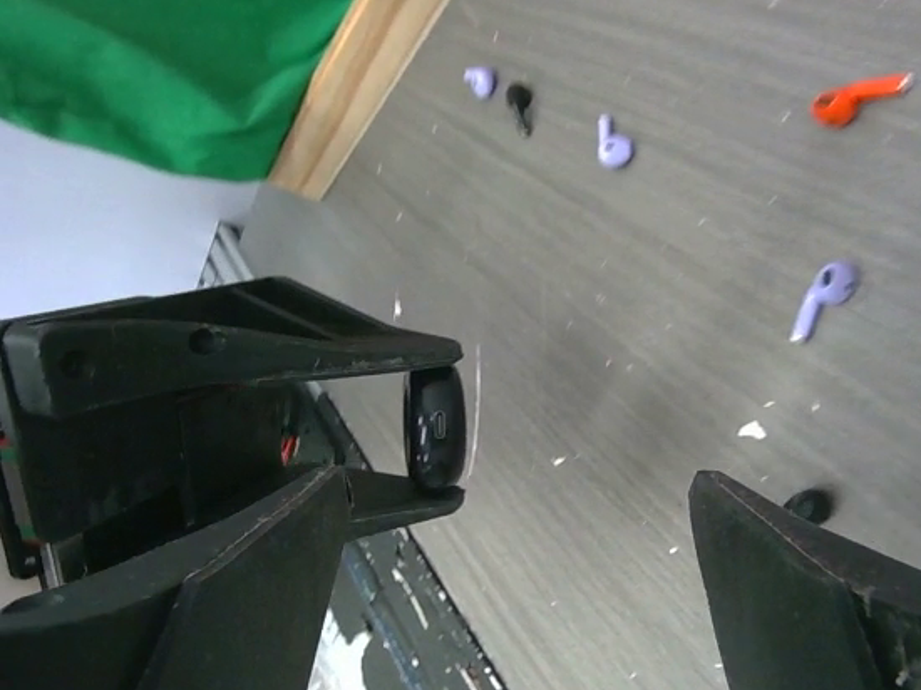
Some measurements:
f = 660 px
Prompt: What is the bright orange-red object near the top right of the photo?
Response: It is a wireless earbud with a stem.

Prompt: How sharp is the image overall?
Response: Slightly soft and grainy

Prompt: left or right of the gripper, the spot at pixel 436,429?
Response: left

Prompt: Compute the depth of the spot at pixel 436,429 in camera coordinates. Measure in mm.
Response: approx. 218 millimeters

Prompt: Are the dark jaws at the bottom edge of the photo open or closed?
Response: They are open, with a wide gap between them.

